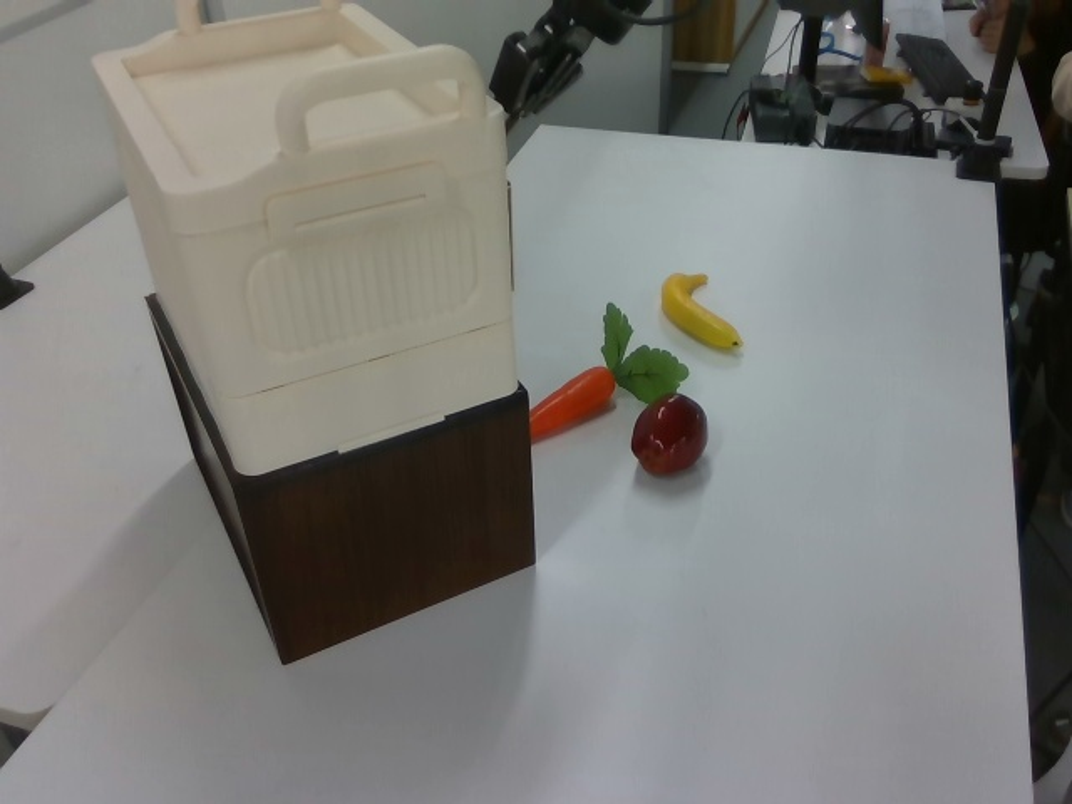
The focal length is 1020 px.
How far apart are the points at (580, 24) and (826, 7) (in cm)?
18.2
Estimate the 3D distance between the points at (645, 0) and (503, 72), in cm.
11.9
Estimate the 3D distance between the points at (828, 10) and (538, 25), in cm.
21.2
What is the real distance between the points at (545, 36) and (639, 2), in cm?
7.4
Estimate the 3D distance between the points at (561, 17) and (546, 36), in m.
0.02
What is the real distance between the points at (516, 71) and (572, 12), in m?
0.06
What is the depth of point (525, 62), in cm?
75.8
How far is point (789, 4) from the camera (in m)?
0.69
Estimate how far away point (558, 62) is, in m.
0.79
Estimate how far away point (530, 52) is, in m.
0.76
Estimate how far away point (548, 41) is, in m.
0.77
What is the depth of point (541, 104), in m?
0.85
